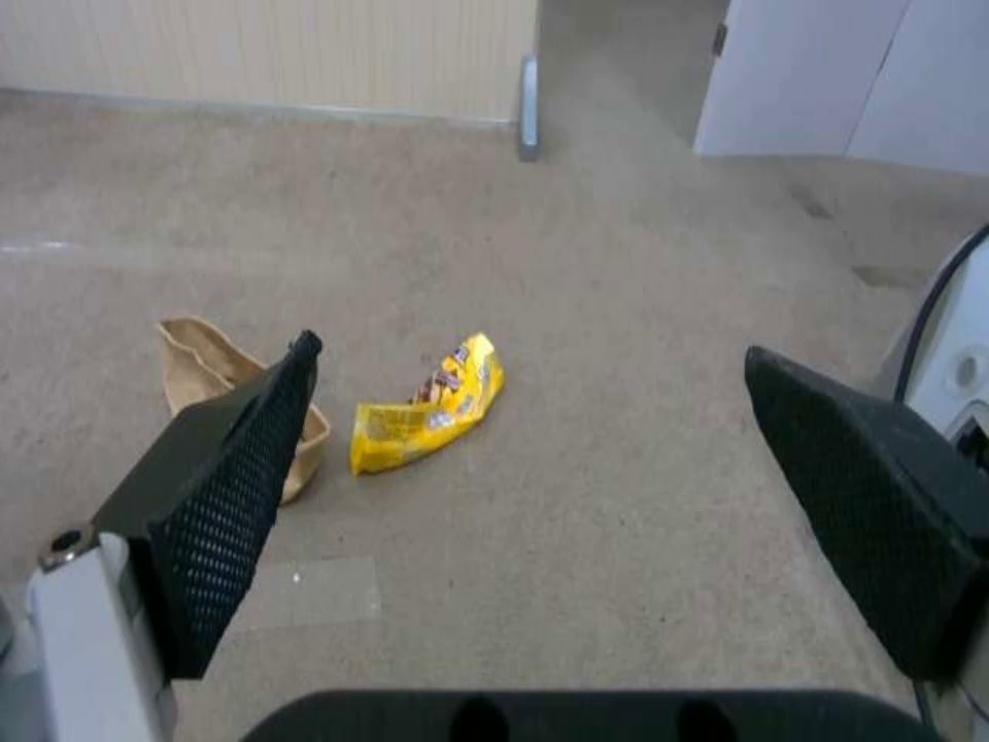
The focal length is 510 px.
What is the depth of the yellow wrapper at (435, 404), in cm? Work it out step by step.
True size ≈ 18.8 cm
Edges: (349, 457), (500, 366)
Size in the image = sqrt((500 - 349)^2 + (457 - 366)^2) = 176 px
Distance from the camera = focal length * true size / size in the image = 510 * 18.8 / 176 = 54.5 cm
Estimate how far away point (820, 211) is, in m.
1.007
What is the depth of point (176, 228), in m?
0.745
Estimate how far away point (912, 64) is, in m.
1.094
